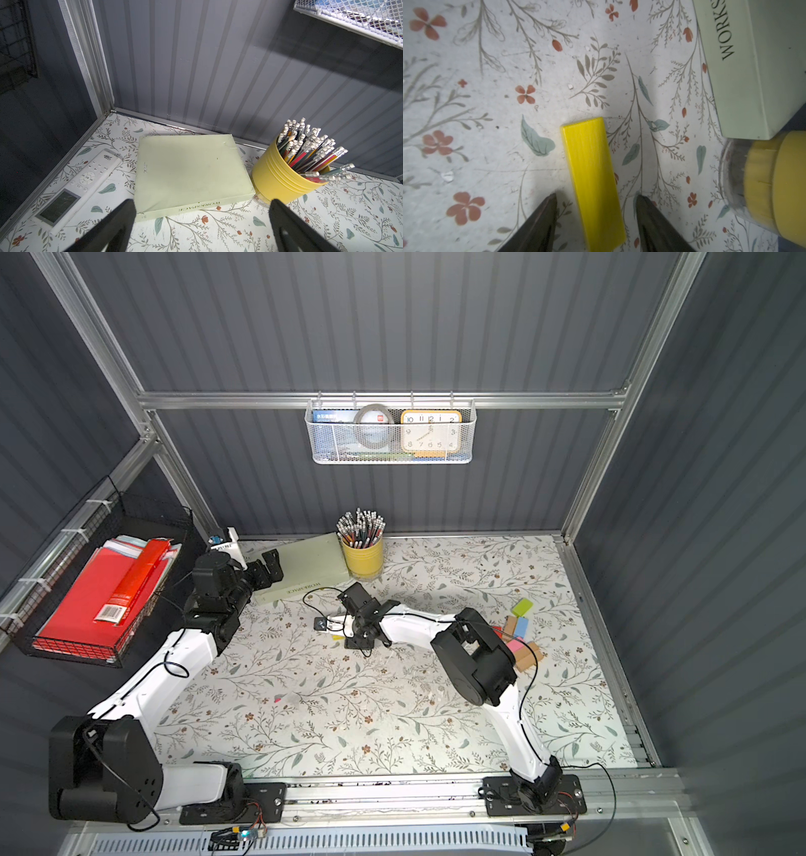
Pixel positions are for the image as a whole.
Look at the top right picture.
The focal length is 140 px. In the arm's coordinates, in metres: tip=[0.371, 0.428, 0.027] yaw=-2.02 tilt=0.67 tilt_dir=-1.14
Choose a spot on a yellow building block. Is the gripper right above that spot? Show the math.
Yellow building block: pixel (592, 179)
Spot straight below the gripper: (599, 203)
Error right in the picture ≈ -0.006 m
Error up in the picture ≈ 0.017 m
Picture right, in the arm's axes = (cos(yaw), sin(yaw)) = (cos(-2.02), sin(-2.02)) = (-0.434, -0.901)
Picture up, in the arm's axes = (-sin(yaw), cos(yaw)) = (0.901, -0.434)
Move = error right × picture right + error up × picture up = -0.006 × (-0.434, -0.901) + 0.017 × (0.901, -0.434) = (0.018, -0.002) m
Target = tip + move = (0.371, 0.428) + (0.018, -0.002) = (0.389, 0.426) m
Distance to move = √(0.018² + (-0.002)²) = 0.018 m
Lined up (within 0.02 m)? 0.018 < 0.02, so yes
